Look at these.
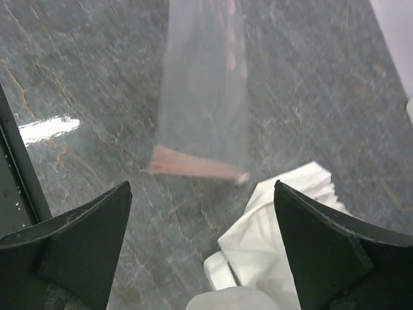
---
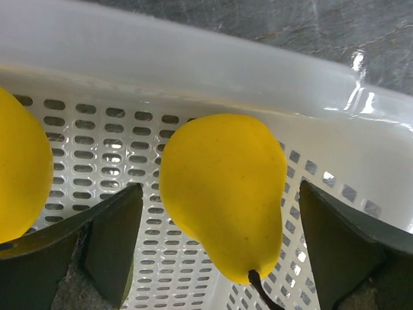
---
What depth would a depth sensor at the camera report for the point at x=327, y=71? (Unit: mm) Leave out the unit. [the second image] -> 82
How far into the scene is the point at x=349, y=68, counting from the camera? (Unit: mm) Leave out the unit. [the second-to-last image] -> 498
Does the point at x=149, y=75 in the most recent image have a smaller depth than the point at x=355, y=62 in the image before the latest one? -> Yes.
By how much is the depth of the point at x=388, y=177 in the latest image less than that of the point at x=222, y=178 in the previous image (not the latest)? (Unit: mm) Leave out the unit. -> 258
